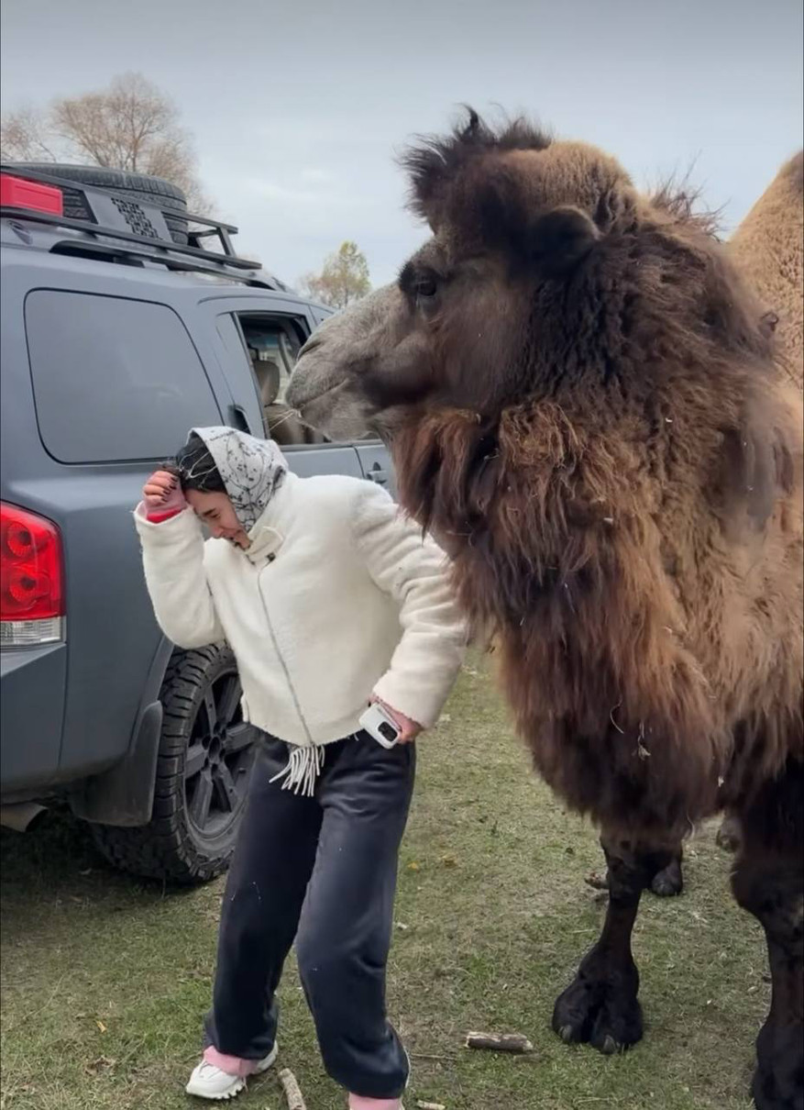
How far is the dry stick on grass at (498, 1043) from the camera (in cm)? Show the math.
Edges: (465, 1042), (532, 1045)
Physical span ≈ 20.8 cm
Apparent span = √((532 − 465)² + (1045 − 1042)²) = 67 px
Focal length ≈ 1050 px
Distance = focal length × physical span ÷ apparent span = 1050 × 20.8 ÷ 67 = 326.0 cm
